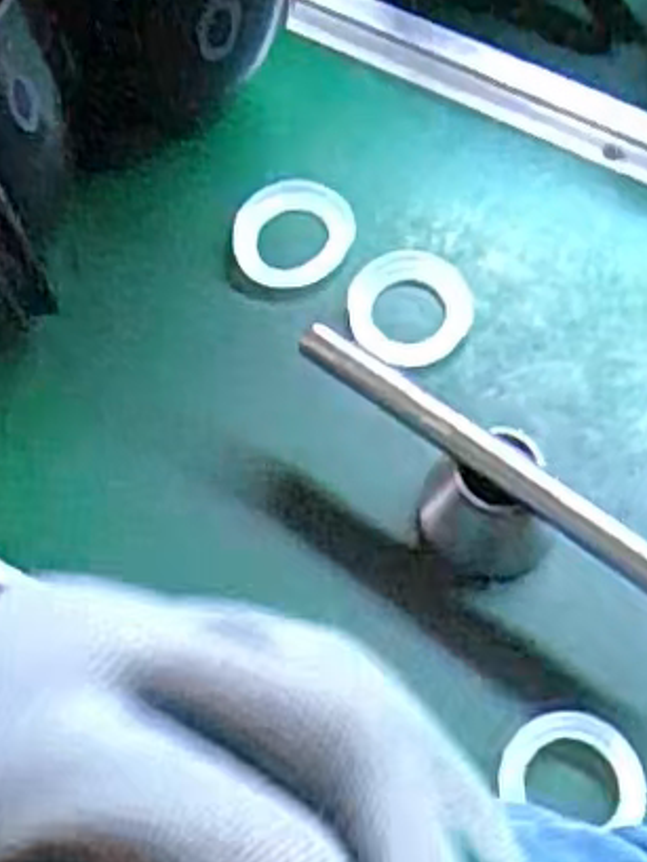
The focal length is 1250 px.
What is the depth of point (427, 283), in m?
0.60
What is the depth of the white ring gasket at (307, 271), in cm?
61.7
